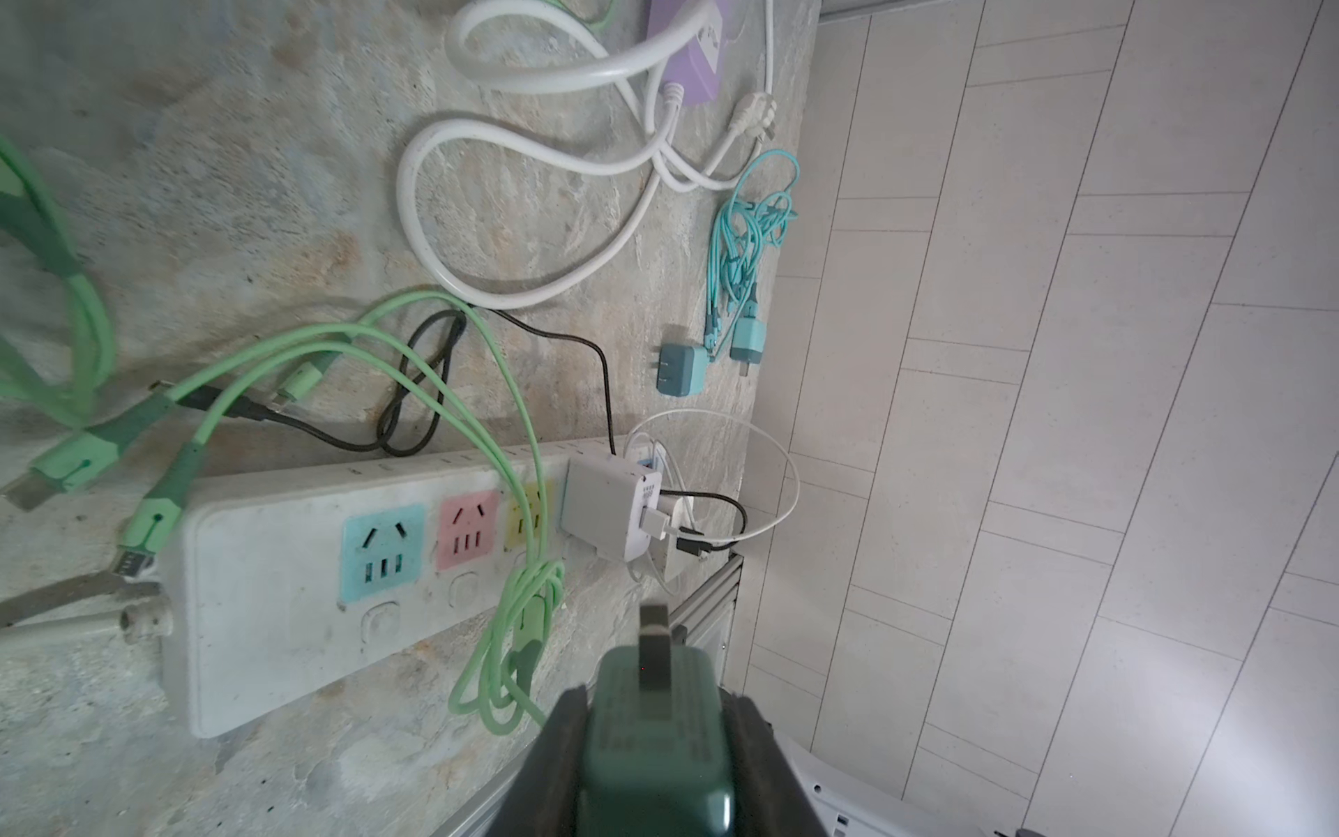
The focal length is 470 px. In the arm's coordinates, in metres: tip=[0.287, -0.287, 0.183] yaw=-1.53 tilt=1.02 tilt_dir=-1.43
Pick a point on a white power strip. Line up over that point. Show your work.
White power strip: pixel (290, 579)
Where the gripper would land: (288, 519)
Gap right in the picture ≈ -0.004 m
Gap up in the picture ≈ -0.021 m
Picture right, in the arm's axes = (cos(yaw), sin(yaw)) = (cos(-1.53), sin(-1.53)) = (0.041, -0.999)
Picture up, in the arm's axes = (-sin(yaw), cos(yaw)) = (0.999, 0.041)
Move = gap right × picture right + gap up × picture up = -0.004 × (0.041, -0.999) + (-0.021) × (0.999, 0.041) = (-0.021, 0.003) m
Goal = tip + move = (0.287, -0.287) + (-0.021, 0.003) = (0.266, -0.284) m
Distance to move = √((-0.021)² + 0.003²) = 0.021 m
Lined up before the move (within 0.02 m)? 0.021 ≥ 0.02, so no
